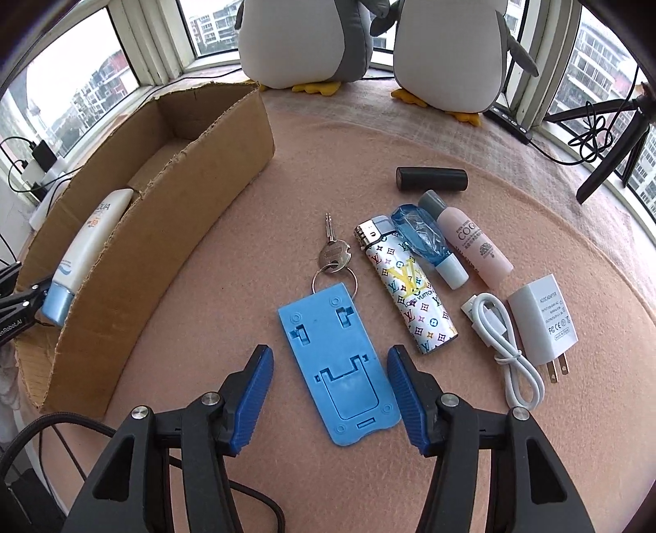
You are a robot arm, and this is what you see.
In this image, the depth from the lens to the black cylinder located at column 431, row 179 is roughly 15.3 cm.
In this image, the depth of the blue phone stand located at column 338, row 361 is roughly 11.7 cm.
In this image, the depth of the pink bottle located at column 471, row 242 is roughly 12.7 cm.
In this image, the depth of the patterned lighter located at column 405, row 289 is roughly 12.6 cm.
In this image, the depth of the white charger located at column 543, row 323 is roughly 10.0 cm.
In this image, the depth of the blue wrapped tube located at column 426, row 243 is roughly 12.4 cm.
